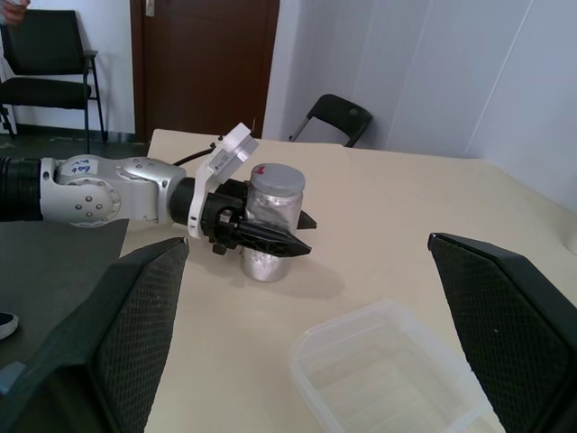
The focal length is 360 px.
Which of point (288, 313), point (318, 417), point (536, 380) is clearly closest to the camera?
point (536, 380)

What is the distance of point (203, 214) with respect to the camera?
1.086 ft

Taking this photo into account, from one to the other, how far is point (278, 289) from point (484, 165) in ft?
2.330

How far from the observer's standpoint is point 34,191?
0.999 ft

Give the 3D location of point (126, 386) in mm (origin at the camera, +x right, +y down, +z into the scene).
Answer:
(-28, 31, 64)

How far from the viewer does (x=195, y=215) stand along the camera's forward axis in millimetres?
331

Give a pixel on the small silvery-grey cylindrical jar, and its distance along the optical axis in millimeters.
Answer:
[278,209], 321 millimeters

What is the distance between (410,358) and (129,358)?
0.948 ft

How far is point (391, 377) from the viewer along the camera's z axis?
0.281 metres

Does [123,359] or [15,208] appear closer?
[123,359]

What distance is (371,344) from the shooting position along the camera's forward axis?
1.005 feet

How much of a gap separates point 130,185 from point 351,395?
0.260 m

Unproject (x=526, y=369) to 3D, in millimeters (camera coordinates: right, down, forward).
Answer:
(44, 28, 64)

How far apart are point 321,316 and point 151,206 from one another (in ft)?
0.633

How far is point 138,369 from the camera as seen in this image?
68 mm

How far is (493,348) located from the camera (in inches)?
2.89

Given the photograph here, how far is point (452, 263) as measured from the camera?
92 millimetres

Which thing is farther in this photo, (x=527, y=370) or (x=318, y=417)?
(x=318, y=417)
